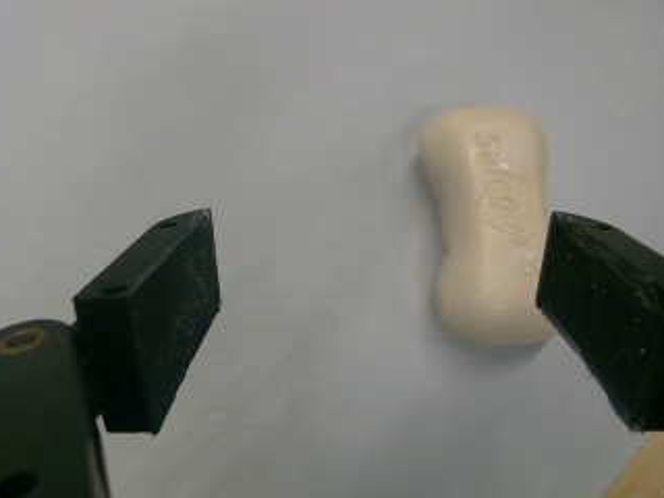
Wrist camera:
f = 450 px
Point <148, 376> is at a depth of 78 mm.
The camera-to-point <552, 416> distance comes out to 170 mm.
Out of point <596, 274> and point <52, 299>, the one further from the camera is point <52, 299>.
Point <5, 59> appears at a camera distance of 197 mm.
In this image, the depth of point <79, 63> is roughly 197 mm.
